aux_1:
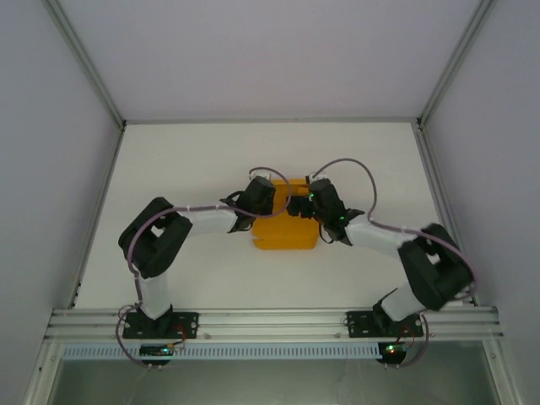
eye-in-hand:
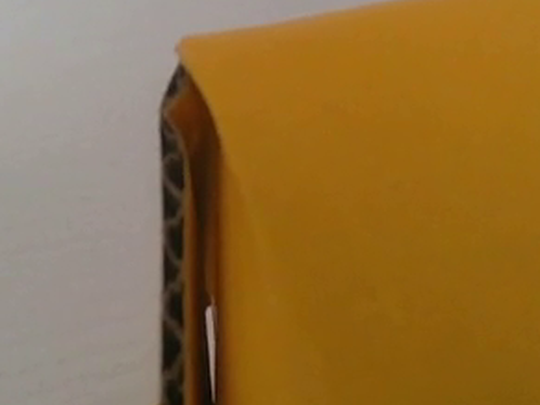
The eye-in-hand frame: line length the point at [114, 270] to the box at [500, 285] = 3in.
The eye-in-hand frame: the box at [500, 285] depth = 3in.
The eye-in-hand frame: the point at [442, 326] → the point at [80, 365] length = 3in.
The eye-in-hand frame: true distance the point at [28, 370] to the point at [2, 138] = 2in.
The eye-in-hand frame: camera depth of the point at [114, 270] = 6in.
